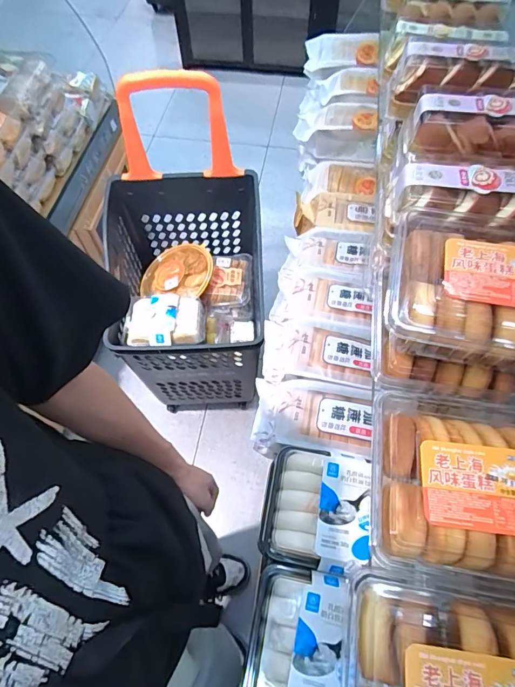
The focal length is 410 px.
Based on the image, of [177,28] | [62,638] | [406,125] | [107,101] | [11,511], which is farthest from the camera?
[177,28]

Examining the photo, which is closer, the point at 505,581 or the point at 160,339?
the point at 505,581

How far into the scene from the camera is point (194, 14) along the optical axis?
1999 millimetres

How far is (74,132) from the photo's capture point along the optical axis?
1.126m

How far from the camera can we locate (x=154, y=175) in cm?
101.2

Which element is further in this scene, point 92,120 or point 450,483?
point 92,120

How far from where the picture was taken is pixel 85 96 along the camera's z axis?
117.5cm

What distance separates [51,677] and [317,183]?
89.7 cm

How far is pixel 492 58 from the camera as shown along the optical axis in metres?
0.510

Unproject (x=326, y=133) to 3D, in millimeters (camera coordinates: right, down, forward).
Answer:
(149, -452, 875)

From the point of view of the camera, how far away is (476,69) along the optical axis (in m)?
0.518

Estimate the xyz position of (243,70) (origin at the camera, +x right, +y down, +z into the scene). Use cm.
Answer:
(-7.5, -142.4, 212.3)

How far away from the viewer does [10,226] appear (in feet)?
0.812

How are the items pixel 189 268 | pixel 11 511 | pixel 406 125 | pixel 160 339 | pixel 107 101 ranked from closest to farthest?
pixel 11 511, pixel 406 125, pixel 160 339, pixel 189 268, pixel 107 101

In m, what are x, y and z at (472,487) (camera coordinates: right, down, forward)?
(0.179, 0.120, 0.339)

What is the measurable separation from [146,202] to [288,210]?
77.2 centimetres

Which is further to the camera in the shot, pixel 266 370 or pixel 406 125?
pixel 266 370

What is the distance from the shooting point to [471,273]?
35.9cm

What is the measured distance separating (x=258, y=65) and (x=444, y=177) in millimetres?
2115

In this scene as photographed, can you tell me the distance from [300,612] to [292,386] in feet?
1.029

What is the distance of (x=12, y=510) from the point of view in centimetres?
22.5

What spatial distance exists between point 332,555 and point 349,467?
0.374 ft

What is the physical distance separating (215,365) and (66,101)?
82.1 centimetres
